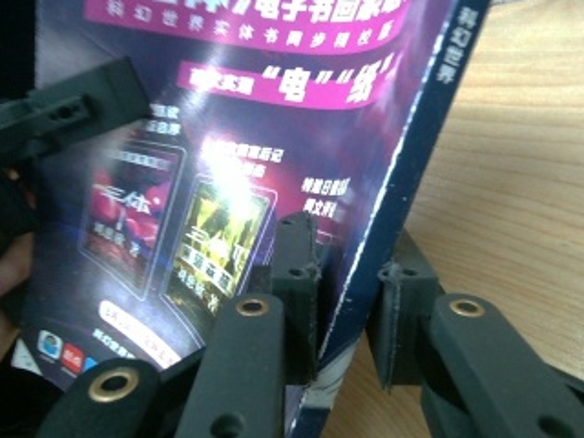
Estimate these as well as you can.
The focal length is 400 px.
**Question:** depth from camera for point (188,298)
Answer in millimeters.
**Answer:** 158 millimeters

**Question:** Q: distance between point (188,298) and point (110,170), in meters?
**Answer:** 0.063 meters

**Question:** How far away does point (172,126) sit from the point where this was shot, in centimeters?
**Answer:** 15.1 centimeters

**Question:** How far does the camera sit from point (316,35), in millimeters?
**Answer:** 110 millimeters

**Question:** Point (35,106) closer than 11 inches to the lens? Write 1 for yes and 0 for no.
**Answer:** 1

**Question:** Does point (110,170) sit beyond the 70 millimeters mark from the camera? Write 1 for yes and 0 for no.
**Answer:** 1

